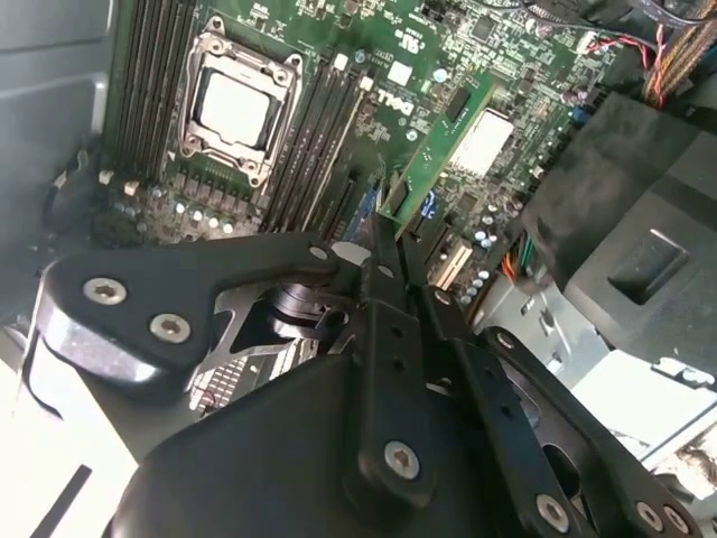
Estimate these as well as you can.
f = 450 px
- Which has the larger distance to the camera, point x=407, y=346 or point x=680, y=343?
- point x=680, y=343
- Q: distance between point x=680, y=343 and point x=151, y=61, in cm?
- about 35.9 cm
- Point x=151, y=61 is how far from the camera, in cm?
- about 30.5 cm
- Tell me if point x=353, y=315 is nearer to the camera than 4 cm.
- no
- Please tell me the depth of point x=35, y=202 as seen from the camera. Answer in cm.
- about 29.5 cm
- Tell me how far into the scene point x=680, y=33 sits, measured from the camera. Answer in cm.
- about 21.7 cm
